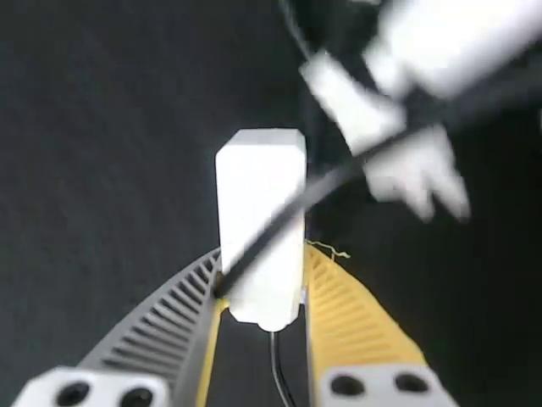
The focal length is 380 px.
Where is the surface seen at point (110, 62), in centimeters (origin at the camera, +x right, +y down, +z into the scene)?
(-4.2, -3.8, 10.7)

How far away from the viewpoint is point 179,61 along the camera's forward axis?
0.351 feet

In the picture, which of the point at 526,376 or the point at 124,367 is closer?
the point at 124,367

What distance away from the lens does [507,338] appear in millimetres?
157

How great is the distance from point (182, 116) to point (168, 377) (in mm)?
70

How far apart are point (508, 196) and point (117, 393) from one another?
0.414 feet

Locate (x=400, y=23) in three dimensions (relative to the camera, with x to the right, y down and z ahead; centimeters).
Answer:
(3.7, -4.6, 10.2)

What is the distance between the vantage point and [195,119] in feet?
0.37

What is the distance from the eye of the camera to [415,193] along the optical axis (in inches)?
4.96

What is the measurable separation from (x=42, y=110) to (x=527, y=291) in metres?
0.18

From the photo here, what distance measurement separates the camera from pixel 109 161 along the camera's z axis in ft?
0.40

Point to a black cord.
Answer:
(356, 165)

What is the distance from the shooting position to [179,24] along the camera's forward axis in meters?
0.10

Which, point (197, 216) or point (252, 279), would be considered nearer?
point (252, 279)

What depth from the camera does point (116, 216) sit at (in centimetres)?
13.0

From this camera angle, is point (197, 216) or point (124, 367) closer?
point (124, 367)

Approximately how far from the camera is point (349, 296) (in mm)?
102

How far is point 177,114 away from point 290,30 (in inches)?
1.56
